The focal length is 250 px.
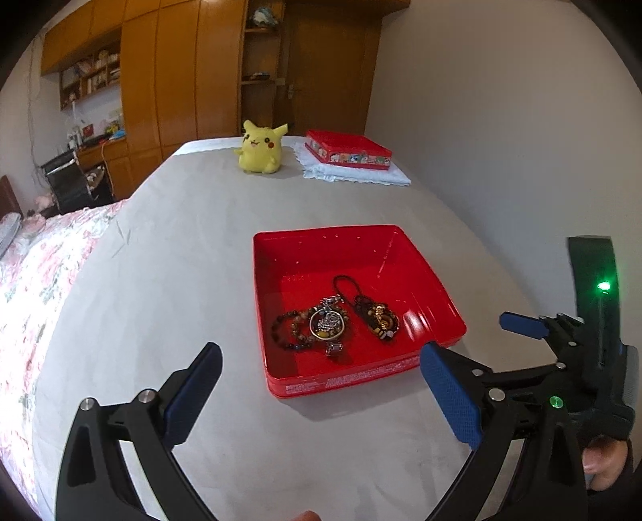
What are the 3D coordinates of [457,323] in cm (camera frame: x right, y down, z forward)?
(18.0, 6.7, 28.5)

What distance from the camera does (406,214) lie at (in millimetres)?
590

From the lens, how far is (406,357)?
0.810ft

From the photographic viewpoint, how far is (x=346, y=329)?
0.334 metres

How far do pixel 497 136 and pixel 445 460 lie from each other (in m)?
1.341

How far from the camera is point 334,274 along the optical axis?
407 millimetres

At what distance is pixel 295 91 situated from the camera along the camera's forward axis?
6.635 feet

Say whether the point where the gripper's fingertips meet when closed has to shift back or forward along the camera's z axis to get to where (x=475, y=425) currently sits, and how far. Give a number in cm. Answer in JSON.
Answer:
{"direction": "back", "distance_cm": 7.4}

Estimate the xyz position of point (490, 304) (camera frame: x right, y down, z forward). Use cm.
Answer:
(33.0, 6.2, 39.6)

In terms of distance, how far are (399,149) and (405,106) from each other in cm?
38.9

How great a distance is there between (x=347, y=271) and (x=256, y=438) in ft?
0.968

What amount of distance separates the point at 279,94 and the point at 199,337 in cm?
258.1

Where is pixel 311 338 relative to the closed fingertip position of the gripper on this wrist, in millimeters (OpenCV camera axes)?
(-12, 47, 170)

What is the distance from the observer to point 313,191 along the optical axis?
2.018 feet

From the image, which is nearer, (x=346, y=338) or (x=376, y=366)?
(x=376, y=366)

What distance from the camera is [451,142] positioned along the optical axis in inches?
47.80

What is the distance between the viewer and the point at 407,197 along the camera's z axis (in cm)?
67.2

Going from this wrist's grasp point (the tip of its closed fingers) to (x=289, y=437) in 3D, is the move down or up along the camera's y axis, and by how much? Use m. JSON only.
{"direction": "down", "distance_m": 0.144}

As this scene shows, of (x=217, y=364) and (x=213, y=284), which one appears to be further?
(x=213, y=284)

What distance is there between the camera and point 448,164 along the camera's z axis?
1.294 metres

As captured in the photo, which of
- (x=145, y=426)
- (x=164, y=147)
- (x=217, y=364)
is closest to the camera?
(x=145, y=426)

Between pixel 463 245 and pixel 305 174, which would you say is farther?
pixel 305 174

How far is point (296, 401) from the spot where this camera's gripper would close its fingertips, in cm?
16.9

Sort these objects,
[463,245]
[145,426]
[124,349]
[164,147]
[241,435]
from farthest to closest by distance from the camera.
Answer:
[164,147], [463,245], [124,349], [241,435], [145,426]

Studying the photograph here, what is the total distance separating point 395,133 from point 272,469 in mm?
2311

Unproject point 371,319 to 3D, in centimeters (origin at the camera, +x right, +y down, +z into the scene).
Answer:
(7.0, 6.5, 33.2)

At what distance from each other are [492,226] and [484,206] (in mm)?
117
